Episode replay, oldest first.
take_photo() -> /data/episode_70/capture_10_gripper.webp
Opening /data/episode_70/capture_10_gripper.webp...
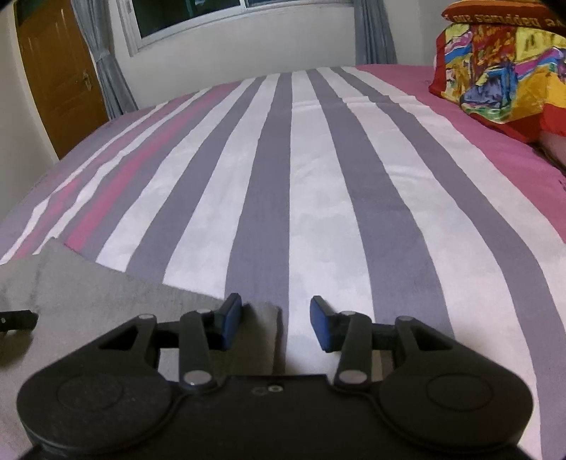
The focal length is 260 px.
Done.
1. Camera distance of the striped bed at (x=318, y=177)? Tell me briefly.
Around 0.252m.
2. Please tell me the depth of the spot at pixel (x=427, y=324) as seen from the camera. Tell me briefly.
I'd say 0.128m.
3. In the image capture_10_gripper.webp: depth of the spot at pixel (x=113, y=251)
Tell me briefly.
I'd estimate 0.225m.
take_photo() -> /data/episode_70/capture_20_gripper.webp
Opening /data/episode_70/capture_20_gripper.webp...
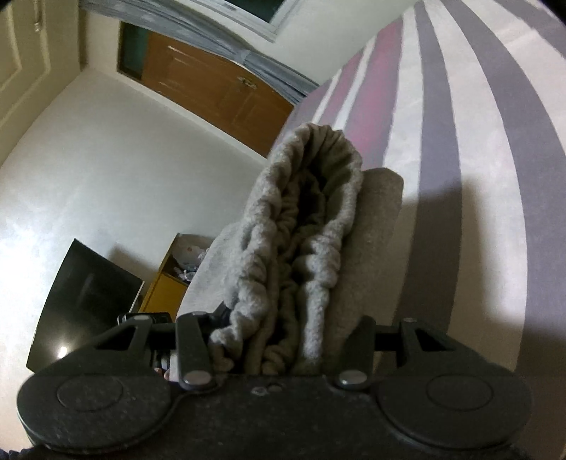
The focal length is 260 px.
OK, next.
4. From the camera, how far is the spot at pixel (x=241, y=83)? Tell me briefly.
Roughly 1.824m.
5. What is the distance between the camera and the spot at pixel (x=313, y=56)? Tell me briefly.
1.438m or so.
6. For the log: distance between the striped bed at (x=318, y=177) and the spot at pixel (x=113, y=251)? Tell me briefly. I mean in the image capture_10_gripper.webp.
I get 0.218m.
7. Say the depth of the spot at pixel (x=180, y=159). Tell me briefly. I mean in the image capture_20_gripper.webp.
The spot at pixel (x=180, y=159) sits about 2.301m away.
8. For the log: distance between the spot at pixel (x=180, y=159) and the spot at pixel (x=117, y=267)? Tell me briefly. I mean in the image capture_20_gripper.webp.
Roughly 1.196m.
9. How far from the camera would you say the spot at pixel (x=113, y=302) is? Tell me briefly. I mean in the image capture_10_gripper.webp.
I'd estimate 0.174m.
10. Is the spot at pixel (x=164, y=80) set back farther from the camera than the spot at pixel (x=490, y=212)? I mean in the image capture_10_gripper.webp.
yes
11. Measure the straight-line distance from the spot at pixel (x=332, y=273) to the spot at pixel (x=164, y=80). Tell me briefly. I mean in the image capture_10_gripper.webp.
Close to 1.927m.
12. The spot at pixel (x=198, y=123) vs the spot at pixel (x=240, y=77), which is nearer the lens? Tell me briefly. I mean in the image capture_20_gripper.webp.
The spot at pixel (x=240, y=77) is the nearer one.
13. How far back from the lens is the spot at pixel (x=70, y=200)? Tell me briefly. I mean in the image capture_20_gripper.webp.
Around 1.772m.
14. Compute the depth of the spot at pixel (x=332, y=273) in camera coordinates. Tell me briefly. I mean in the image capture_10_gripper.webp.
Its depth is about 0.167m.
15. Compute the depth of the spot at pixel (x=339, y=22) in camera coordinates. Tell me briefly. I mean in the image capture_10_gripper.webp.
About 1.237m.
